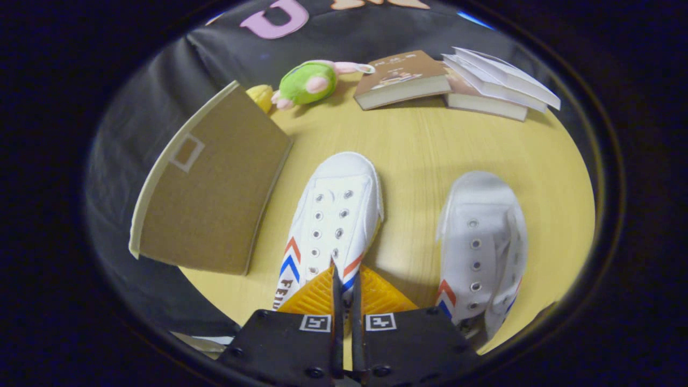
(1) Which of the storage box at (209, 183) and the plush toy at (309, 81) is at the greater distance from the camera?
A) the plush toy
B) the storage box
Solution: A
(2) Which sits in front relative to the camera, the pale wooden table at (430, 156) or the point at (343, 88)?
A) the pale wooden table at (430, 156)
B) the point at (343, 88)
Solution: A
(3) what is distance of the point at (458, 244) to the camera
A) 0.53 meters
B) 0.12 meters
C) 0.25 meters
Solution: B
